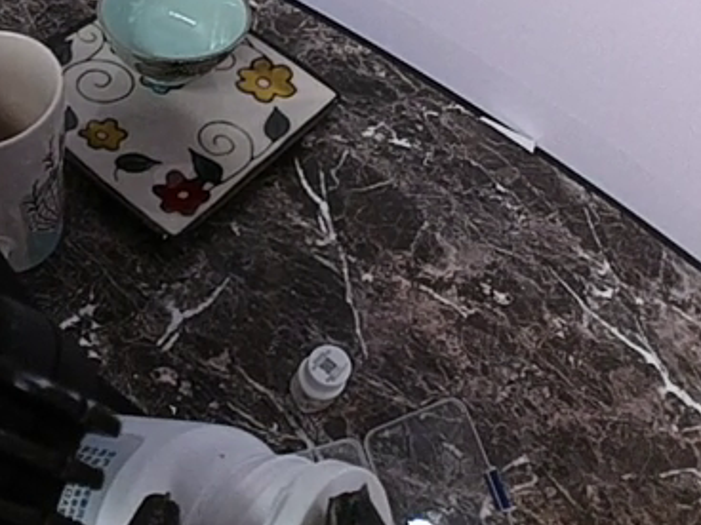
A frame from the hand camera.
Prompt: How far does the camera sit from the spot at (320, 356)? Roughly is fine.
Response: 374mm

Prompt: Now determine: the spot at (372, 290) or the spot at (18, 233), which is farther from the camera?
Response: the spot at (372, 290)

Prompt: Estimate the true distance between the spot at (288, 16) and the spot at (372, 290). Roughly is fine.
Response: 300mm

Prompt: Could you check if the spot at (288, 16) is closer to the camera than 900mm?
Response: yes

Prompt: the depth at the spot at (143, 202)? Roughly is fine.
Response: 431mm

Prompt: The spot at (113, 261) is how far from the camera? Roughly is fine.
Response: 417mm

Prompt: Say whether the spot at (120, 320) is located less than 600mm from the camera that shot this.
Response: yes

